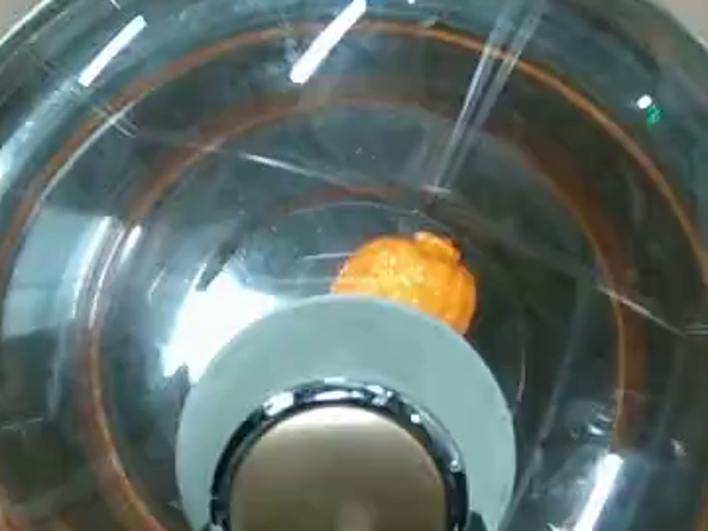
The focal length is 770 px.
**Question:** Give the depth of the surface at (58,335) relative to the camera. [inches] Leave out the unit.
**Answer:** 8.5

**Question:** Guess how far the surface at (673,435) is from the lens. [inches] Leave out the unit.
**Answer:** 8.0

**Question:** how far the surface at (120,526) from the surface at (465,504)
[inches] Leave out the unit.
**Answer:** 4.9

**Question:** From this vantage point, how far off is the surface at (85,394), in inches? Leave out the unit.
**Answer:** 8.6

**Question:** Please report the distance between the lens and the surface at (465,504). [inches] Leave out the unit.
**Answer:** 5.0

